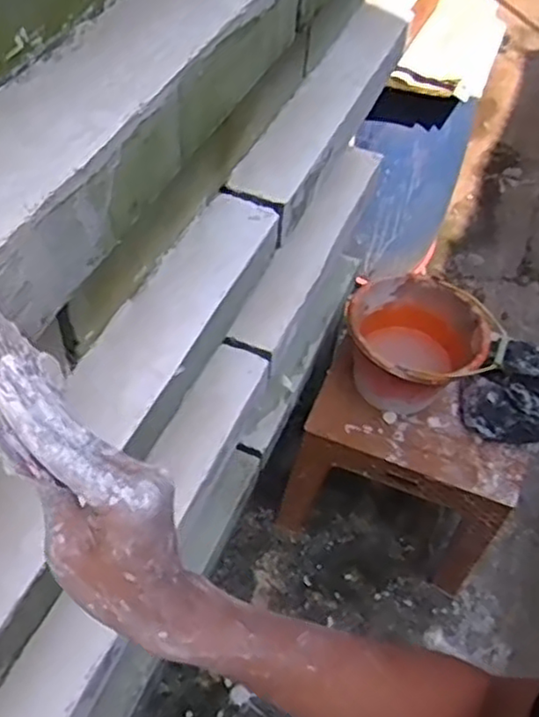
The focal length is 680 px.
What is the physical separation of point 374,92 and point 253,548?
3.549ft

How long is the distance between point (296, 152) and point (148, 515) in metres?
0.681

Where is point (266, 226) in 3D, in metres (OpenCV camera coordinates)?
(-0.003, -0.161, 0.849)

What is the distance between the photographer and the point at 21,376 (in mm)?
351

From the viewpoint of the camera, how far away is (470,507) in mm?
1350

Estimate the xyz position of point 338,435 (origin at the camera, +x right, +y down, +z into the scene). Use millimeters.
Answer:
(143, 162, 1394)

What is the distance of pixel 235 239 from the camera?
2.695 feet

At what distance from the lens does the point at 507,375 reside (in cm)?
139.0

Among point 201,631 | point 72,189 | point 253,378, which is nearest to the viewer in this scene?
point 201,631

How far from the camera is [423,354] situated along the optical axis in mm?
1490

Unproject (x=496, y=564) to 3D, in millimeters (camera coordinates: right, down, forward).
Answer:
(583, 530, 1690)

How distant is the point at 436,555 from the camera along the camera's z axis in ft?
5.550

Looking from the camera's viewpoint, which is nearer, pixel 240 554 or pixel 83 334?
pixel 83 334

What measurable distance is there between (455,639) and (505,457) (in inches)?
19.76

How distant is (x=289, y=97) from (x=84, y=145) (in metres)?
0.636

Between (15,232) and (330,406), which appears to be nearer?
(15,232)

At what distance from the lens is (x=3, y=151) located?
41.4 centimetres

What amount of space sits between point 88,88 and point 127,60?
43mm

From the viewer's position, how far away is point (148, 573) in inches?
13.83

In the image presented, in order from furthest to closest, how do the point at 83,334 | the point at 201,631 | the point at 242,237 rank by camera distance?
the point at 242,237, the point at 83,334, the point at 201,631

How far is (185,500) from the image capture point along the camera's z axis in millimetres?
905

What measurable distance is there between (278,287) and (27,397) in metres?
1.000

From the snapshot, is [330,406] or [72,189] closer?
[72,189]
